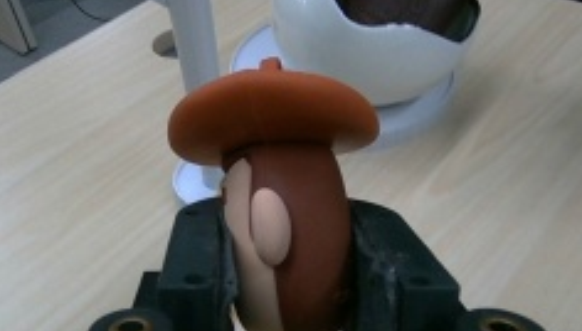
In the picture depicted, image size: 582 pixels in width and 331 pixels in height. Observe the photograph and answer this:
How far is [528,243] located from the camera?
0.314 m

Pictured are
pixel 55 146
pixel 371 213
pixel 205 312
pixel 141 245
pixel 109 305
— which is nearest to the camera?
pixel 205 312

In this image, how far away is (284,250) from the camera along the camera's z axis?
0.289 ft

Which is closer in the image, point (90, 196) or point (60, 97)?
point (90, 196)

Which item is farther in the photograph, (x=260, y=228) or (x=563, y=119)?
(x=563, y=119)

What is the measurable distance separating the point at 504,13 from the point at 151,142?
0.319 metres

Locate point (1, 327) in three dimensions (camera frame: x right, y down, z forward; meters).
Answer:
(-0.160, 0.089, 0.276)

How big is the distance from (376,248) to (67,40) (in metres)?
1.904

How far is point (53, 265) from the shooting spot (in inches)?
12.01

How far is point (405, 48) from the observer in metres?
0.317

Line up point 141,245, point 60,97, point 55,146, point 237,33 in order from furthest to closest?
point 237,33
point 60,97
point 55,146
point 141,245

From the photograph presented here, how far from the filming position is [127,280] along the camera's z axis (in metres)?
0.298

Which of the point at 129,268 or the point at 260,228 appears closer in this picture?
the point at 260,228

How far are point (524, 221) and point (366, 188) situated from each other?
93 millimetres

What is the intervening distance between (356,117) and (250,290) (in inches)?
1.44

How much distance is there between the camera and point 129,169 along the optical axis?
36.2 centimetres

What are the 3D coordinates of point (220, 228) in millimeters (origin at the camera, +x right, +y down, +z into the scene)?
(-13, 11, 94)

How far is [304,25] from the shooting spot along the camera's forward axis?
1.077 feet

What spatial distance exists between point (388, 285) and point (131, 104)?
0.368 m

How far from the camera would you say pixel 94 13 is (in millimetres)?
1928

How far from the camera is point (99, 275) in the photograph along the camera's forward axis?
30.0 centimetres

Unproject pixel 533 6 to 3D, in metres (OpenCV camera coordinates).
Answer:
(0.207, -0.135, 0.490)

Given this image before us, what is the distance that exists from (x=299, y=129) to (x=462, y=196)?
0.264 m
